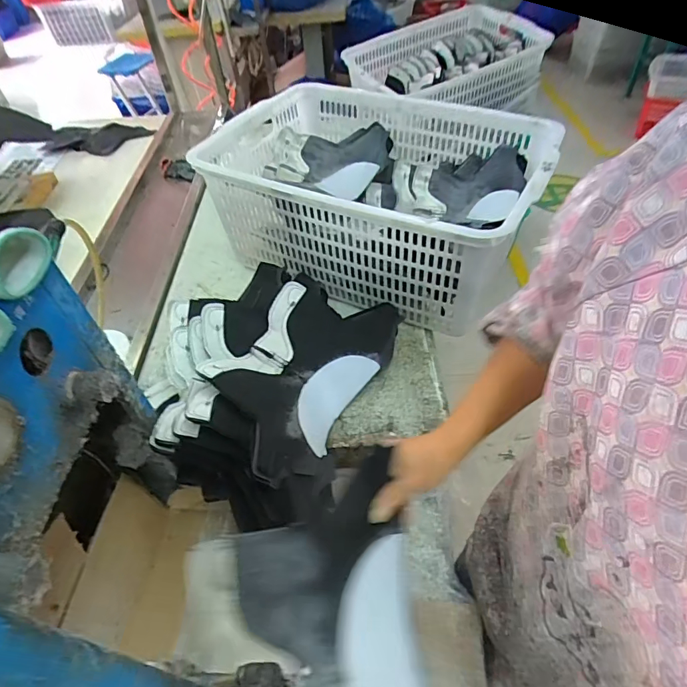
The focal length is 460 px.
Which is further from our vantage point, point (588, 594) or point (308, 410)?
point (308, 410)

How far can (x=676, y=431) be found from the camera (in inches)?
8.04

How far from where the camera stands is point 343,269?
78.7 cm

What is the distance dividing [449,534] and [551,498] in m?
0.374

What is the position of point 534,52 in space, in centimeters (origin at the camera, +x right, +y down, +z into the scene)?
(63.0, -96.1, 151.9)

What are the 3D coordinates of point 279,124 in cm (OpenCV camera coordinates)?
(-13.4, -46.1, 97.0)

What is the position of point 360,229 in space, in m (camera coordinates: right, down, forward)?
(0.026, -0.174, 0.704)

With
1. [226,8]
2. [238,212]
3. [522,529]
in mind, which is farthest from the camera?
[226,8]

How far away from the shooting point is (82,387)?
40.8cm

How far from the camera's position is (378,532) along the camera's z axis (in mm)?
446

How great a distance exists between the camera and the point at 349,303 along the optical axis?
0.853 m

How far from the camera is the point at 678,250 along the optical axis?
218 mm

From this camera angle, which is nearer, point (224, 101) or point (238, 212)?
point (238, 212)

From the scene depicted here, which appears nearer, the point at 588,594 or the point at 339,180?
the point at 588,594

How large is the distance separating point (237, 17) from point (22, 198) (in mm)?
1611

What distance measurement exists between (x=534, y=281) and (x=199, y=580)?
0.396 m

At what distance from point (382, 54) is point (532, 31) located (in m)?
0.535

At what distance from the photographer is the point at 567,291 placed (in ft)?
1.055

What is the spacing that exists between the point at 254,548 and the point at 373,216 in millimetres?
463

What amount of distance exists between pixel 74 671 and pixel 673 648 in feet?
0.828

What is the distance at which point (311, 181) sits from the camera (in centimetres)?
88.0

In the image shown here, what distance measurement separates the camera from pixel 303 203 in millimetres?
710

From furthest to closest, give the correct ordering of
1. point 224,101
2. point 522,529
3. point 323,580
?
point 224,101 → point 323,580 → point 522,529
